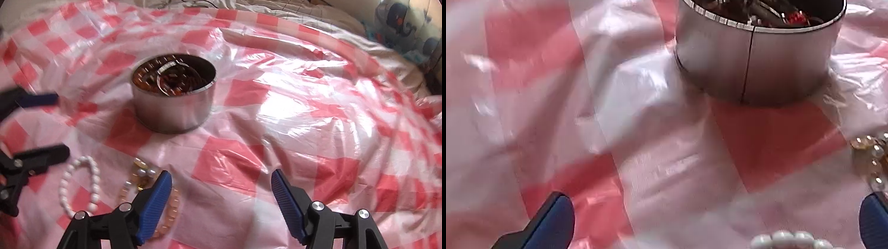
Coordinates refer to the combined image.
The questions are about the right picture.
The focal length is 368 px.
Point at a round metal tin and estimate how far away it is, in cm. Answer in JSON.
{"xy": [757, 39], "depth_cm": 17.2}
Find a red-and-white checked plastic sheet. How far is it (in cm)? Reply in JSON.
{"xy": [478, 76], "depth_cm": 17.3}
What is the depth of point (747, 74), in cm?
18.8
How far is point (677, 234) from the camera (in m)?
0.152
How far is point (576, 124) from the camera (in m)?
0.179
